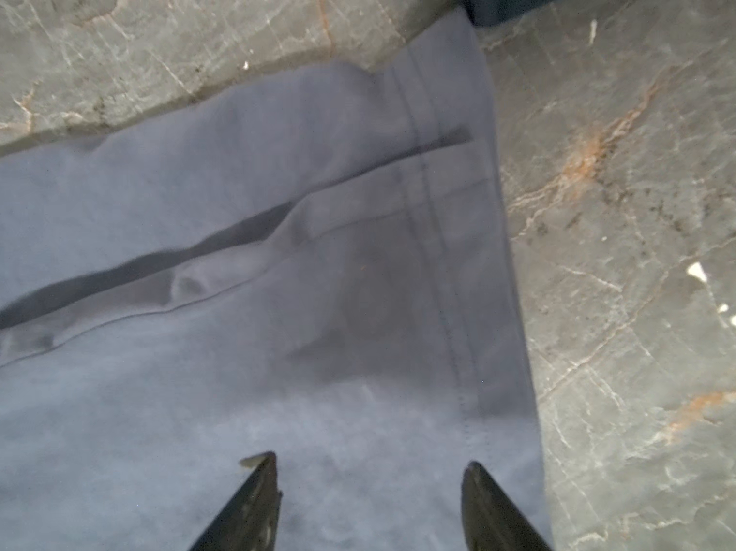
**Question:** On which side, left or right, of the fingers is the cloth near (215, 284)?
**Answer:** left

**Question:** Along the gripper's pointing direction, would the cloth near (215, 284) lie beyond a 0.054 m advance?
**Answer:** no

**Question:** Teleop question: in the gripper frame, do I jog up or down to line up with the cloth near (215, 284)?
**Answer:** up

